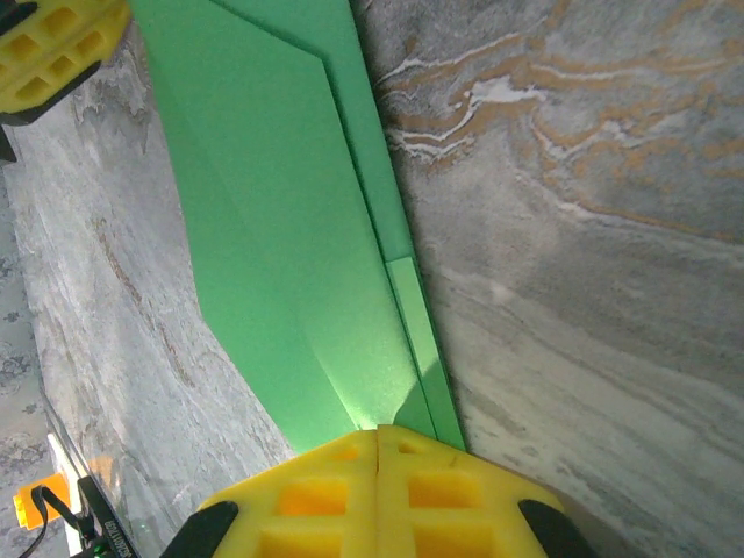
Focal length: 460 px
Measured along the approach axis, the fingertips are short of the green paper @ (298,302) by 0.026 metres.
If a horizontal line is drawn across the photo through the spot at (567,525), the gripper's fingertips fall above it.
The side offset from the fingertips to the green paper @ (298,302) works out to 0.019 metres left.
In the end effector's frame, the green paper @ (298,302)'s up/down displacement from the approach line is 0.021 metres up.
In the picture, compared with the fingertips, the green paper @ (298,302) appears higher.
